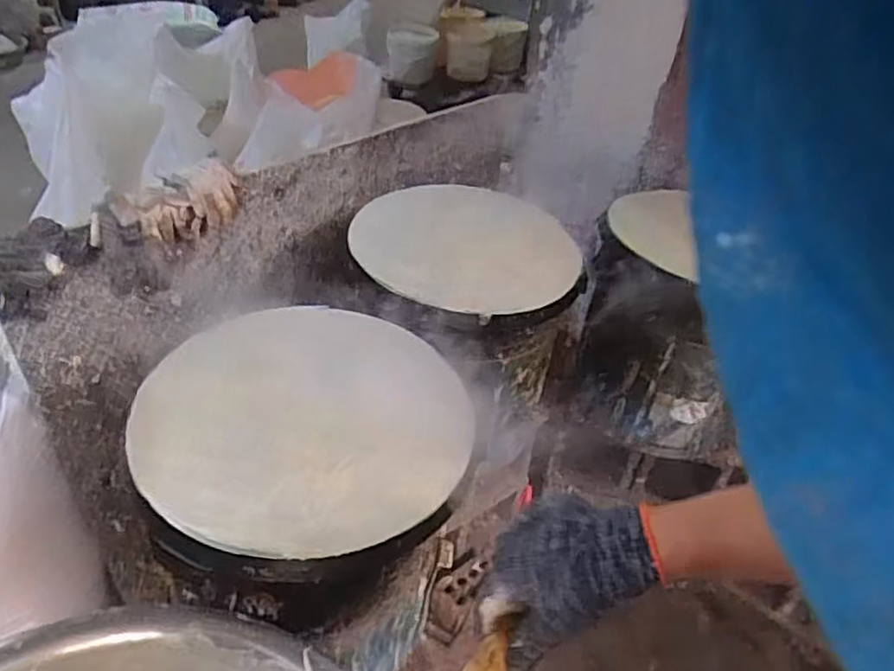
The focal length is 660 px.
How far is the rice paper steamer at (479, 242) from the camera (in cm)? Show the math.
Opposite edges: (347, 229), (583, 269)
True span ≈ 39.7 cm
Span in the image = √((583 − 347)² + (269 − 229)²) = 239 px
Distance from the camera = focal length × true span ÷ span in the image = 660 × 39.7 ÷ 239 = 109.6 cm
